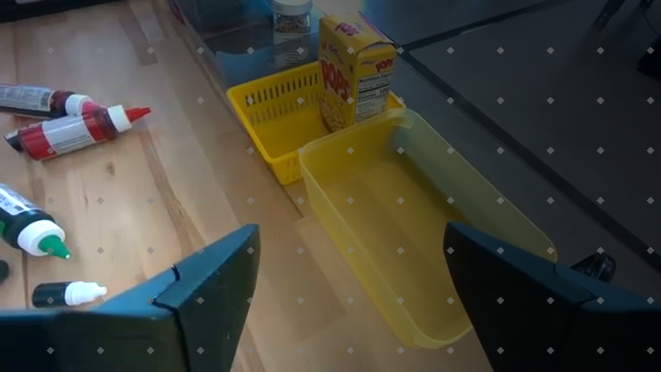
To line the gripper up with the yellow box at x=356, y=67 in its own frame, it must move 4.8 centimeters up.
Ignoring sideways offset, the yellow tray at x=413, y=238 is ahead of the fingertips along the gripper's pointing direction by 18.0 centimeters.
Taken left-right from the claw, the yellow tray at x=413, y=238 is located 6.9 centimeters right.
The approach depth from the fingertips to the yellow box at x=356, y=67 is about 20.0 centimeters.
